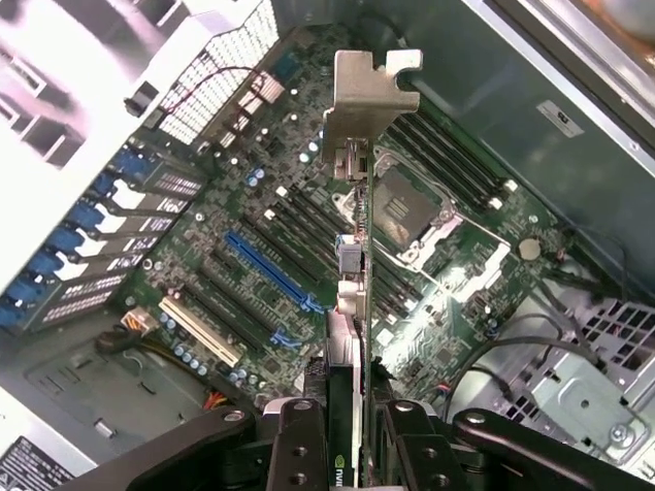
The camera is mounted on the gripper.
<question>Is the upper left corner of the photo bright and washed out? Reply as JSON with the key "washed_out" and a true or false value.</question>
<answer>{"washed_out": true}</answer>
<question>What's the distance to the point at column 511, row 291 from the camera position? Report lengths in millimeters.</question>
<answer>368</answer>
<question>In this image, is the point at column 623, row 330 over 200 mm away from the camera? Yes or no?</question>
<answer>yes</answer>
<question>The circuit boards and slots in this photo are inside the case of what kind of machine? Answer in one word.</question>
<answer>Computer</answer>
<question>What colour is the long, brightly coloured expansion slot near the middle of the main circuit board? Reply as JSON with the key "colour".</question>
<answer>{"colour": "blue"}</answer>
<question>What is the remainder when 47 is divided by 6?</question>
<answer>The remainder is 5.</answer>
